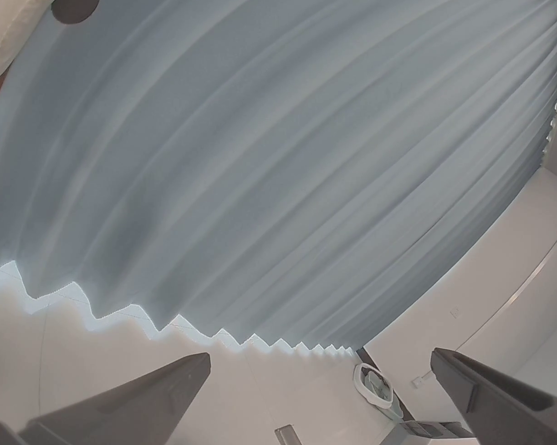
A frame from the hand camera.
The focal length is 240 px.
Find the depth of the surface at (283, 83). Measure in mm. -> Approximately 462mm.
distance from camera to the surface at (497, 338)? Measure in mm. -> Estimated at 1287mm.
Please verify whether the lens is less than 400mm from the surface at (407, 189). -> No
Report the depth value at the surface at (369, 321). Measure in mm. -> Maybe 1576mm.
Straight-line distance, the surface at (369, 321) to the surface at (289, 79)? Measure in mm. -> ~1657mm
I want to know how far the surface at (407, 189) is from the surface at (283, 83). Measure in mm. -> Close to 654mm.
How far is the surface at (289, 79) from where the picture was taken? Measure in mm. -> 460mm.
